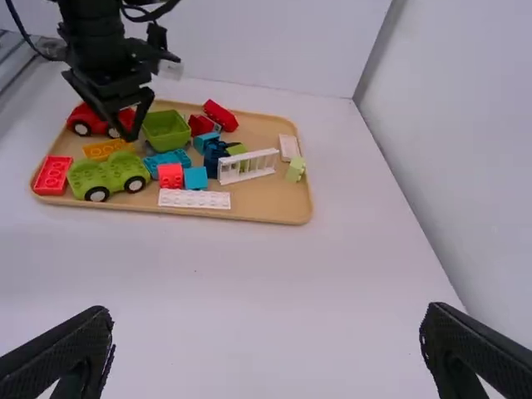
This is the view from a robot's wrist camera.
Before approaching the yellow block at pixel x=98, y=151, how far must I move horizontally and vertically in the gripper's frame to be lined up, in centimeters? Left by 23.8 cm, down by 6.0 cm
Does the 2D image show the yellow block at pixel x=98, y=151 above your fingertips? Yes
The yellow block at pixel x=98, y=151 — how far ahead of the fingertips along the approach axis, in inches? 14.5 in
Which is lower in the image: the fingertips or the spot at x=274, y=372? The spot at x=274, y=372
